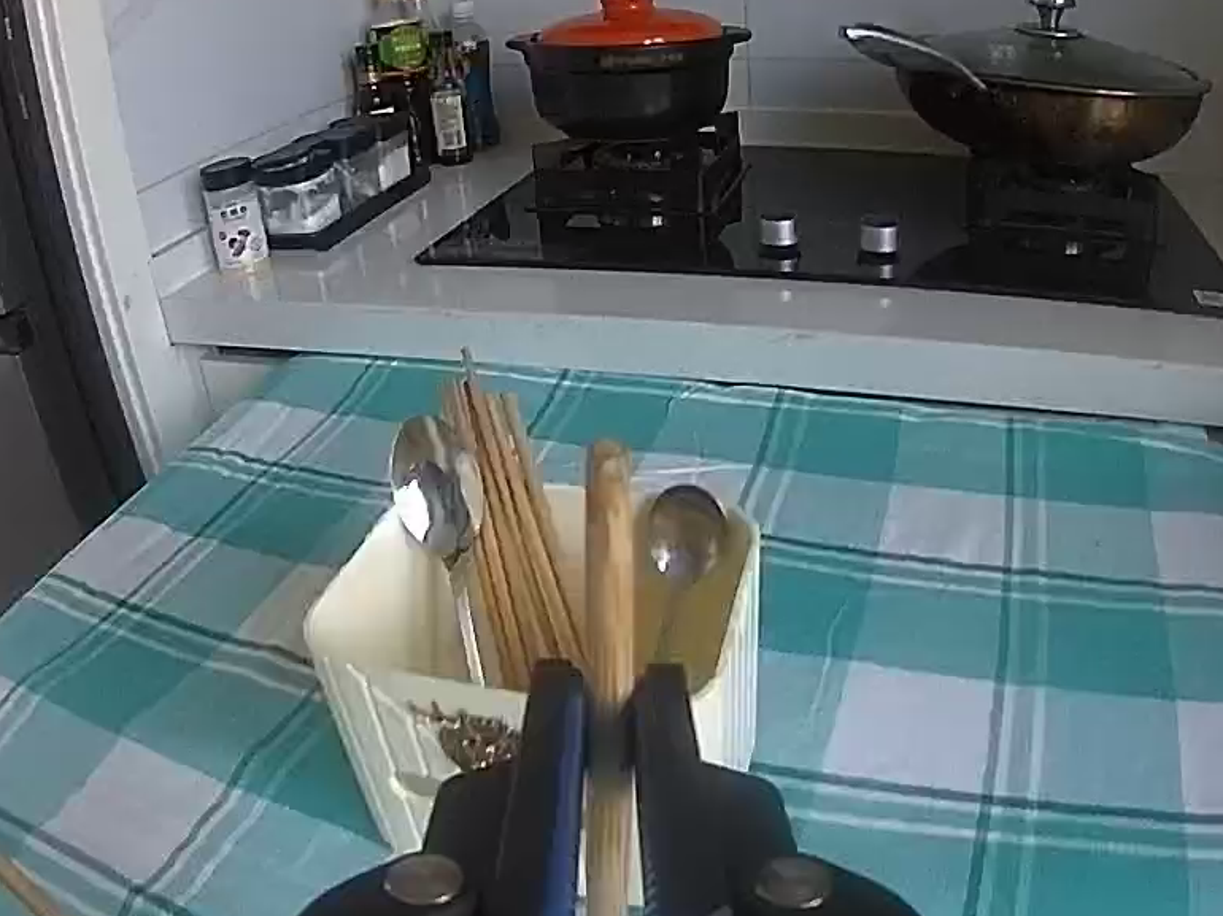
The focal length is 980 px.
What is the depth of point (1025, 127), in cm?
73.4
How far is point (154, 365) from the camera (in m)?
0.884
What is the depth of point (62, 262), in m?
0.810
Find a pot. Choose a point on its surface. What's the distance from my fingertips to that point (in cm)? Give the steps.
Where the fingertips would meet: pixel (609, 697), depth ≈ 12.9 cm
Pot: pixel (623, 72), depth ≈ 87.6 cm
Forward = object depth - fingertip depth = 87.6 - 12.9 = 74.7 cm
Right of the fingertips ≈ 2.0 cm
Down from the fingertips ≈ -37.1 cm
Straight-line distance = √(forward² + right² + down²) = √(74.7² + 2.0² + (-37.1)²) = 83.4 cm
